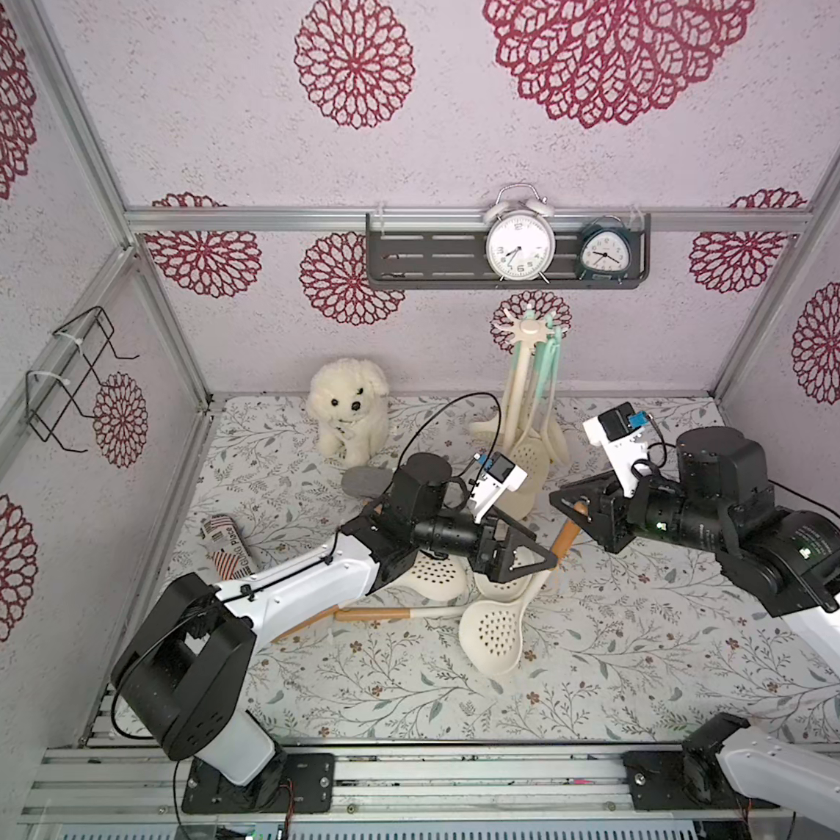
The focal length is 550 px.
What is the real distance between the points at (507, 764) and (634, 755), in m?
0.18
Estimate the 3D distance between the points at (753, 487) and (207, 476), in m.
0.97
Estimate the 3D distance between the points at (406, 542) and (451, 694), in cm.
32.0
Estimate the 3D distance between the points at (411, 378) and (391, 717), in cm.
71.6
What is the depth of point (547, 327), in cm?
77.0
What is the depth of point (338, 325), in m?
1.14
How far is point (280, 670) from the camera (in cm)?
85.7
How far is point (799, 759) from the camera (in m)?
0.57
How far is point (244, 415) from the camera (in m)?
1.21
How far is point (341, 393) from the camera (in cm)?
98.1
